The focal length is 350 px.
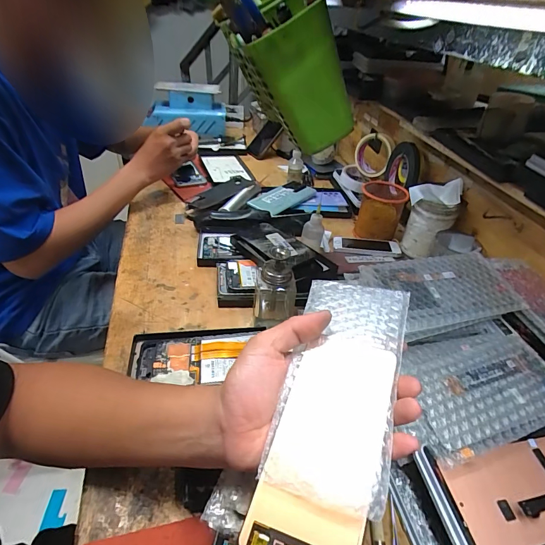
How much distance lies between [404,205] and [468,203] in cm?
12.1

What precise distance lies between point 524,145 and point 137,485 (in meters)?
0.605

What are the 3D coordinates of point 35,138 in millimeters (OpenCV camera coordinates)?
(-415, -234, 616)

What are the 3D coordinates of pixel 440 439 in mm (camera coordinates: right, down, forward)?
(147, 146, 308)

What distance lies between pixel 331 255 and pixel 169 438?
1.413ft

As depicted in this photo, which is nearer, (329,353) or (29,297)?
(329,353)

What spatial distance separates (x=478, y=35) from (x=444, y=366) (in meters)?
0.283

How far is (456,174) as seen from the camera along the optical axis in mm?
602

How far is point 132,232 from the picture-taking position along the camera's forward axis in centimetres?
64.1

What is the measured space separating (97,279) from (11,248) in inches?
7.70

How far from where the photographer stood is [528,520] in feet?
0.928

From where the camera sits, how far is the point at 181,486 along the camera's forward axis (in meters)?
0.332

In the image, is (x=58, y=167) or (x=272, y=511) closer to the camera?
(x=272, y=511)

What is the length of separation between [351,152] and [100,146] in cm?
66.5

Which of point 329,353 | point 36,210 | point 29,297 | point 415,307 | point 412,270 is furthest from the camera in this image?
point 29,297

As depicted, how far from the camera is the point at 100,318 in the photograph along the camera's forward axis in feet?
2.319

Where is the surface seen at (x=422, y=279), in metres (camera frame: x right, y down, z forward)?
(0.169, 0.008, 0.397)

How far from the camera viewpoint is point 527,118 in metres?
0.471

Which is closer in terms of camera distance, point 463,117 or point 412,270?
point 412,270

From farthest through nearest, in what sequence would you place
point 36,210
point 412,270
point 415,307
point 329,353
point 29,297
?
1. point 29,297
2. point 36,210
3. point 412,270
4. point 415,307
5. point 329,353

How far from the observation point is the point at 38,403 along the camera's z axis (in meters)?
0.321

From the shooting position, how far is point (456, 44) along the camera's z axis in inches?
9.11

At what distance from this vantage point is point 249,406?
256mm
